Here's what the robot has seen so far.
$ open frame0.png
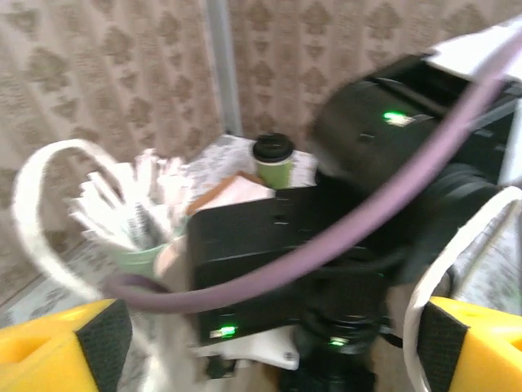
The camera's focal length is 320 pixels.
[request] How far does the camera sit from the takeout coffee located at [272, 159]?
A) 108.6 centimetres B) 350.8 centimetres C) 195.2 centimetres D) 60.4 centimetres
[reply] D
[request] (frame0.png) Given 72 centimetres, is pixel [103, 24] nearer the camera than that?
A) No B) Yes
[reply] B
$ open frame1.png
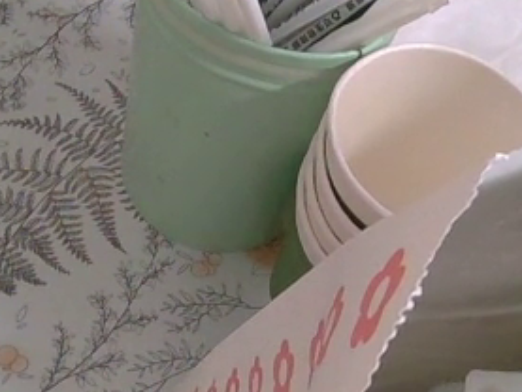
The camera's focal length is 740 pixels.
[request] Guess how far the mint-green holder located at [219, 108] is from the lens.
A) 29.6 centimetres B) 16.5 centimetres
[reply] A
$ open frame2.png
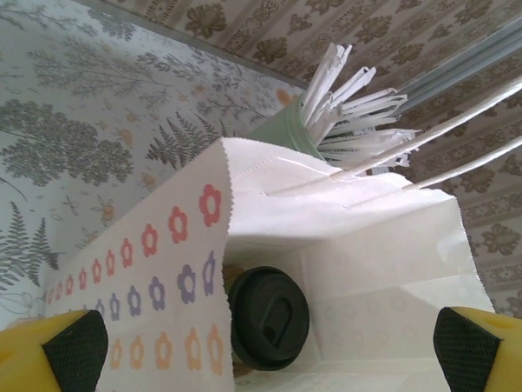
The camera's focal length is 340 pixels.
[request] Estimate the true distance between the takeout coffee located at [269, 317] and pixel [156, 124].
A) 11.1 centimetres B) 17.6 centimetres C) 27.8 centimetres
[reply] C
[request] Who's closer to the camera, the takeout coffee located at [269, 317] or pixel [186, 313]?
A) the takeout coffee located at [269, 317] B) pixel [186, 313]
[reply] B
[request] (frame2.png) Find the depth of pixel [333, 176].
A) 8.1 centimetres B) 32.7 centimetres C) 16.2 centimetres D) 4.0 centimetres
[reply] C
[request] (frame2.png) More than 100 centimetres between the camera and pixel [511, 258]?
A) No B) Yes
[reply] A
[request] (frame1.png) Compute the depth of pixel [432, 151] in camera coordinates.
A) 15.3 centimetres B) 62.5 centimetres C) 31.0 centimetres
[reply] C
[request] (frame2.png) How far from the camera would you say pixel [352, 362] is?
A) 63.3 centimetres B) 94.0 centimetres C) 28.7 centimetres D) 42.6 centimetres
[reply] C
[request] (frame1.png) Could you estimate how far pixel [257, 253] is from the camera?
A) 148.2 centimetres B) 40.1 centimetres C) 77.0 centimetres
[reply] B
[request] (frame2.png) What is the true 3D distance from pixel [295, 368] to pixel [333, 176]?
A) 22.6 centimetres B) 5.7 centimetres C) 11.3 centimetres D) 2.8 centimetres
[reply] A
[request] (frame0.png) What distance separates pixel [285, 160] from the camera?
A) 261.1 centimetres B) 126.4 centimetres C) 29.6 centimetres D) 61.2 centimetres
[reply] D
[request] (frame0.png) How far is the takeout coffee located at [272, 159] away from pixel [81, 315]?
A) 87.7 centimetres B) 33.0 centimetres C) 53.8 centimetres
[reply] C
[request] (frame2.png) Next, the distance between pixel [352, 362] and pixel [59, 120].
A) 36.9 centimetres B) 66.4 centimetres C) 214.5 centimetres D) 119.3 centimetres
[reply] A
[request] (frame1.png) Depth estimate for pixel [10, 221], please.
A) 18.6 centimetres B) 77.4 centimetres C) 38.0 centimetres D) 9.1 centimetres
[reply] C
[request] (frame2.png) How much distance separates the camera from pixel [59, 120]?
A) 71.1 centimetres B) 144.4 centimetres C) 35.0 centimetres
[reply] C
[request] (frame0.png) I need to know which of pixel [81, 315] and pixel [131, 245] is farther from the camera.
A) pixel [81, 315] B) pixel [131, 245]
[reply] B
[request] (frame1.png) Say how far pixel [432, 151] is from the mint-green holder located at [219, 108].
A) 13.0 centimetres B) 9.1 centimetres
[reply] B
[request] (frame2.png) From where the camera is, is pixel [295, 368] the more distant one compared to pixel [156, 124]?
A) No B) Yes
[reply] A
